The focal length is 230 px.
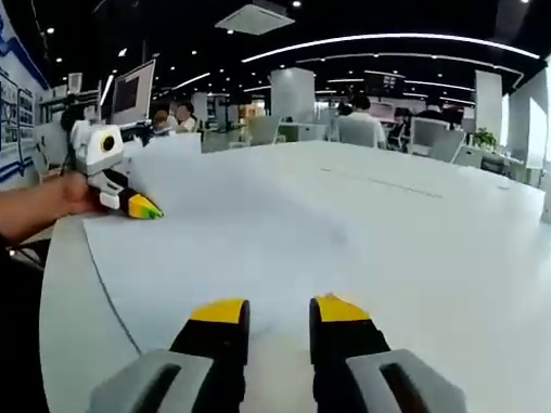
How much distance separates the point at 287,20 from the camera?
99.48 inches

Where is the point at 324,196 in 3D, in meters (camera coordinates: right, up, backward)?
(0.079, 0.015, -0.361)

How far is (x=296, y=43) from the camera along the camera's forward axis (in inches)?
152.00

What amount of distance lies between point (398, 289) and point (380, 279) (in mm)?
20

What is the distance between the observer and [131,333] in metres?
0.112

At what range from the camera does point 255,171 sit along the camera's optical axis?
524 mm

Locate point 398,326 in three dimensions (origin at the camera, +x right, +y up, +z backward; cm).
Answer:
(8.1, -8.1, -12.1)

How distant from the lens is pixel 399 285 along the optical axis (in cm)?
15.9

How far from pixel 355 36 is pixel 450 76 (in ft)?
10.827

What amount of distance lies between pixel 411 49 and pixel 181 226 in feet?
18.692

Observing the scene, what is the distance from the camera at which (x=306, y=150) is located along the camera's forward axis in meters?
0.861

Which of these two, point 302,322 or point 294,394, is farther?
point 302,322

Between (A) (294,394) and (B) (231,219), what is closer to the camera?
(A) (294,394)

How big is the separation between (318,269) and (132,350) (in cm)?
15.6

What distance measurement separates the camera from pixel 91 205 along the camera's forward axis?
0.944 feet

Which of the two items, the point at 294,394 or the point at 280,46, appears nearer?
the point at 294,394

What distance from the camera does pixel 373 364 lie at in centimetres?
6.2

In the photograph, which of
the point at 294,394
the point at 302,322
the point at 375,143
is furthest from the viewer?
the point at 375,143

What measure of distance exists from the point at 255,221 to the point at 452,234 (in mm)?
254

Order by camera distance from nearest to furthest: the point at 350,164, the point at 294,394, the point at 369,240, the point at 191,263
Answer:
the point at 294,394 → the point at 191,263 → the point at 369,240 → the point at 350,164

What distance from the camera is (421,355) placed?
95 millimetres

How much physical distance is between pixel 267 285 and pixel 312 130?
3651mm

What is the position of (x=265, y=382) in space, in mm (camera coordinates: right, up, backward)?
(-6, -92, -93)
